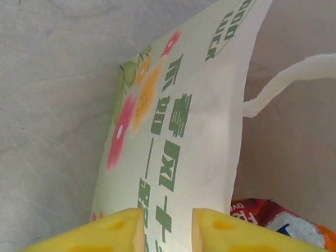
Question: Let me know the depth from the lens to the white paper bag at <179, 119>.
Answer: about 14.6 cm

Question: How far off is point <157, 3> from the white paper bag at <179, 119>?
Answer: about 26.9 cm

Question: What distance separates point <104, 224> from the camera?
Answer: about 8.0 cm

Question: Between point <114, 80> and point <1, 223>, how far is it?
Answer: about 17.7 cm

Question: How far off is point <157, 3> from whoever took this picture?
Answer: about 37.4 cm

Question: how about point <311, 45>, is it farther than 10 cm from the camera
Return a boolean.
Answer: true

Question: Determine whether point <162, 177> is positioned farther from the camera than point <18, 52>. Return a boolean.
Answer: false

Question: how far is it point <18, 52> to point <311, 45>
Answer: about 26.1 cm

